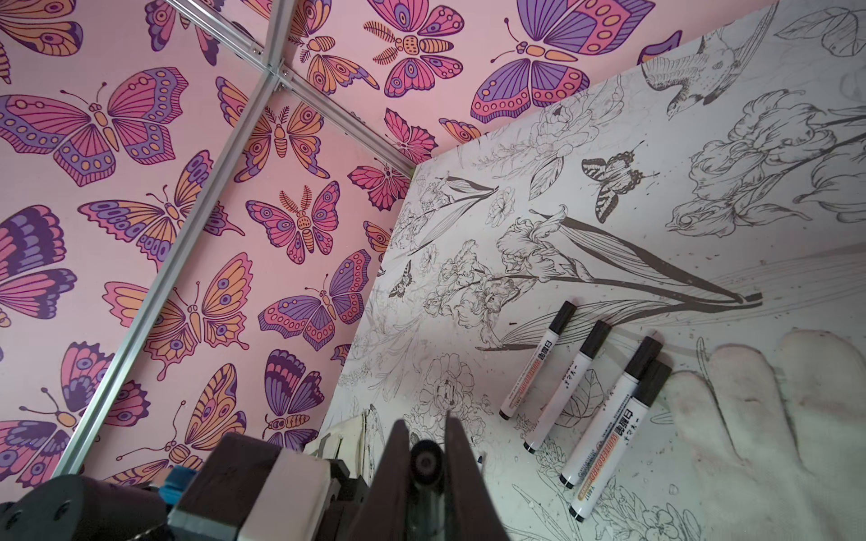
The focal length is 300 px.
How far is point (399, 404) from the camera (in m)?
0.49
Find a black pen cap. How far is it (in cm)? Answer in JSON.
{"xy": [566, 310], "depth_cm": 31.8}
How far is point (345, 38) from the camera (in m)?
0.54
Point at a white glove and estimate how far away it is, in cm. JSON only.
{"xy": [780, 476], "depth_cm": 18.2}
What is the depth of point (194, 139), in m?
0.61
